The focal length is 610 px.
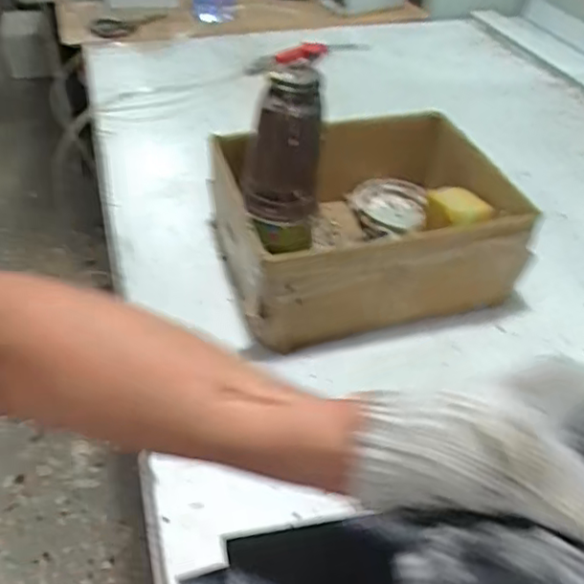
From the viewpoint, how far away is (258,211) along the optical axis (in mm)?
654

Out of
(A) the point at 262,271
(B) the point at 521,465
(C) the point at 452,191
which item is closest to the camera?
(B) the point at 521,465

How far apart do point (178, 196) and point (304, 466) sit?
0.67 meters

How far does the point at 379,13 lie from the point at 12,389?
55.43 inches

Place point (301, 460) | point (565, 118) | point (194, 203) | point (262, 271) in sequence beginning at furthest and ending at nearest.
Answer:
point (565, 118)
point (194, 203)
point (262, 271)
point (301, 460)

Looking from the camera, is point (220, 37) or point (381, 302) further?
point (220, 37)

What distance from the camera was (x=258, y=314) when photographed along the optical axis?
617mm

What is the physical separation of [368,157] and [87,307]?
582 millimetres

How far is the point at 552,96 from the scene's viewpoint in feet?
3.85

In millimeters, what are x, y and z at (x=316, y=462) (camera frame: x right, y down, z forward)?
(10, 70, 250)

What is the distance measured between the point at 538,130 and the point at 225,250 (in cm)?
60.5

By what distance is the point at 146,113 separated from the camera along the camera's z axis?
1017 mm

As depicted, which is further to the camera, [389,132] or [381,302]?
[389,132]

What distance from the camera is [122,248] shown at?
78.6cm

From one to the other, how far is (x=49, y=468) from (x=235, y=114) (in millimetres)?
950

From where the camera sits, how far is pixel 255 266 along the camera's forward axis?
0.60 metres

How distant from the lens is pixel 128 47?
1.22m

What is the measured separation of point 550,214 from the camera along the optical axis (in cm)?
85.7

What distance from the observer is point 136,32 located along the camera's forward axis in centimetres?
128.5

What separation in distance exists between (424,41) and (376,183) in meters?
0.63

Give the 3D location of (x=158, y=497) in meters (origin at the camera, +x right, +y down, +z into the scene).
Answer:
(-0.115, 0.177, 0.528)

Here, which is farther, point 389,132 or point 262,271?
point 389,132

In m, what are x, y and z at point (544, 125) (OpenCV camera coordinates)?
(0.432, -0.284, 1.048)
